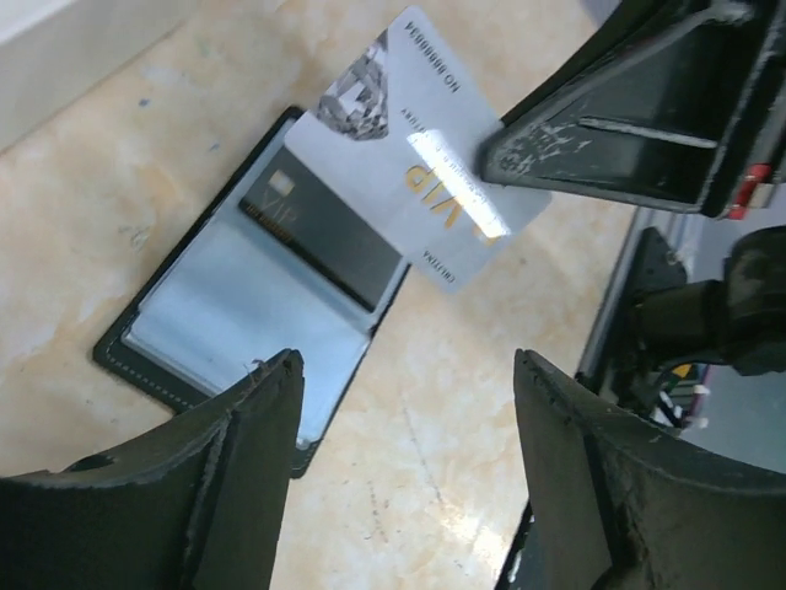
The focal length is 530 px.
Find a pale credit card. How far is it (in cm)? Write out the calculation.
Location: (392, 132)
Opposite edges: (364, 219), (484, 98)
Size in the image = √((484 - 364)² + (219 - 98)²) = 170 px
Physical size ≈ 5.3 cm
Distance from the camera = focal length · physical size / size in the image = 530 · 5.3 / 170 = 16.5 cm
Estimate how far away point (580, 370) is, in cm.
38.9
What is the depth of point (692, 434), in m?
0.460
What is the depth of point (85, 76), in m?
0.202
